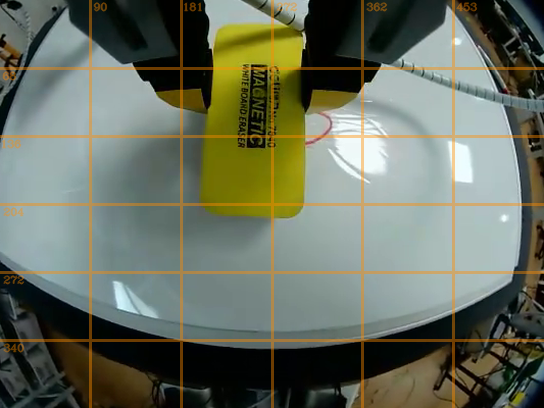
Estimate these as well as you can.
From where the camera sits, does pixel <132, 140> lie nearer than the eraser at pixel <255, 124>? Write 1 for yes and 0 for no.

0

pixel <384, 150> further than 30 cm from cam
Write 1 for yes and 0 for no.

0

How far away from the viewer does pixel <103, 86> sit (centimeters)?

roughly 13.8 cm

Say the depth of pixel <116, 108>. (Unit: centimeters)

roughly 13.7 cm

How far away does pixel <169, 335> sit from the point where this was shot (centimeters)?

roughly 13.1 cm

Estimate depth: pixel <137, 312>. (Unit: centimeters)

roughly 13.0 cm

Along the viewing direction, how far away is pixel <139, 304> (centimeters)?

roughly 13.1 cm

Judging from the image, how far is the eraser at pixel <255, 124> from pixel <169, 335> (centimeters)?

roughly 16.1 cm

